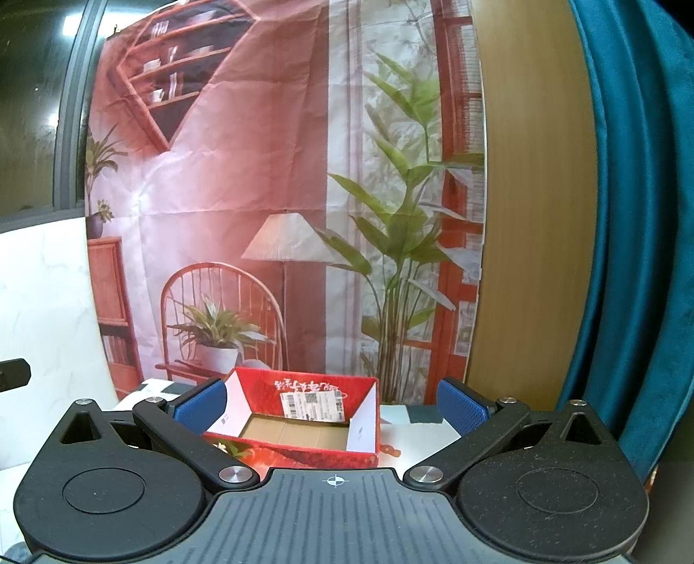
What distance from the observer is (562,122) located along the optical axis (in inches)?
21.51

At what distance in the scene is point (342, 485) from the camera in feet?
0.179

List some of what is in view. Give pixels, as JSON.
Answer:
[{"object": "blue curtain", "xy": [629, 216]}]

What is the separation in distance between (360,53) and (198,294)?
0.815 metres

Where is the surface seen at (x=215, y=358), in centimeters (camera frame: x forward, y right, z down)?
(95.2, -35.6, 17.7)

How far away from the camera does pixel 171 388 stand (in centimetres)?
82.7

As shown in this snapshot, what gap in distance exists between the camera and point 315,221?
799 mm

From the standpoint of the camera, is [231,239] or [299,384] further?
[231,239]

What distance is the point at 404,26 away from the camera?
61.6 centimetres

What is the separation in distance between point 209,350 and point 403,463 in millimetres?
664

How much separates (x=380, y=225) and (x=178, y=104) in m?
0.697

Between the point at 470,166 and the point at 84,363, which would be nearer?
the point at 470,166

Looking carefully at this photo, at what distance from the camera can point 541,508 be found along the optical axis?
39 mm

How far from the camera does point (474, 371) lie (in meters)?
0.827

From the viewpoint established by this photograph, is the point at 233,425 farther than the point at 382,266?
No

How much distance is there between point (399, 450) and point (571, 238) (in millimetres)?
627

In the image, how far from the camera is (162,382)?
33.70 inches

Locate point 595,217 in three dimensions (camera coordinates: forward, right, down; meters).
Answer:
(0.557, 0.625, -0.199)
